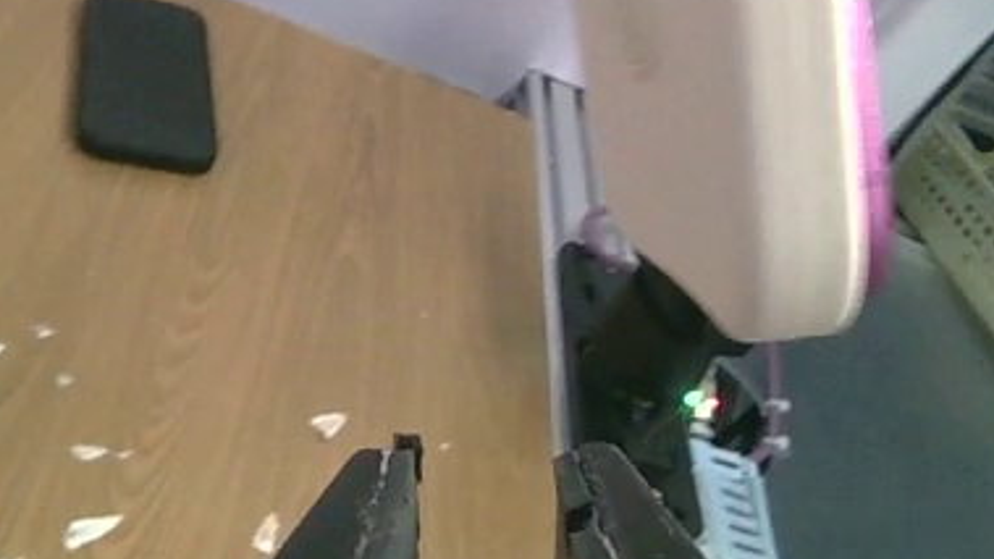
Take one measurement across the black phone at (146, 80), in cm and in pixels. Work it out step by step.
Physical size ≈ 7.7 cm
Opposite edges: (79, 80), (211, 80)
Size in pixels = 211 - 79 = 132 px
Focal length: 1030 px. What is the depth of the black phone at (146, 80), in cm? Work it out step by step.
Distance = focal length * physical size / size in pixels = 1030 * 7.7 / 132 = 60.1 cm
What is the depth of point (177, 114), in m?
0.58
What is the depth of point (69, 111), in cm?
56.3
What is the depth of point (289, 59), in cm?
69.9
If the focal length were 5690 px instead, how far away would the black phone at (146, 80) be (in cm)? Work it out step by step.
Distance = focal length * physical size / size in pixels = 5690 * 7.7 / 132 = 331.9 cm
